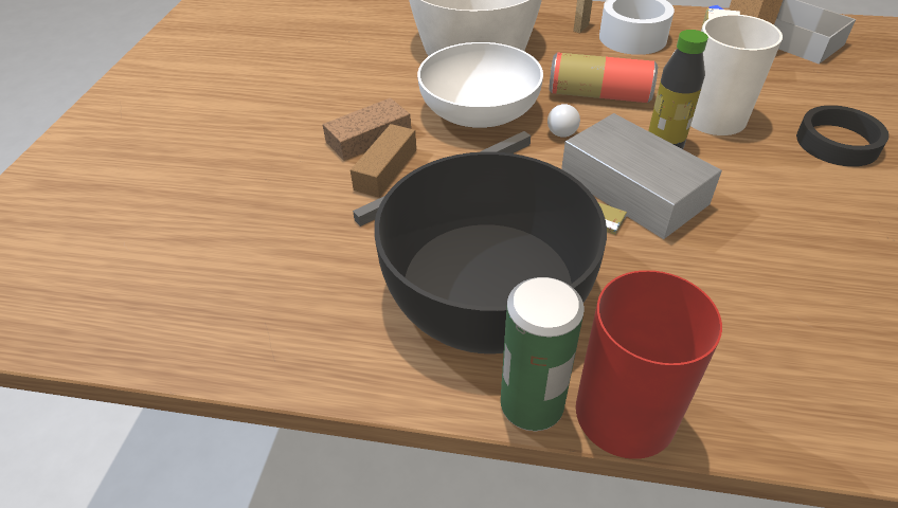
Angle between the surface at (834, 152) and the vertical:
0 deg
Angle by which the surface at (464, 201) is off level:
74 deg
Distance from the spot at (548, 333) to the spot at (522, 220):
264 millimeters
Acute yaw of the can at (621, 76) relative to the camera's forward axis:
76 deg
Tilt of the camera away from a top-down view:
44 deg
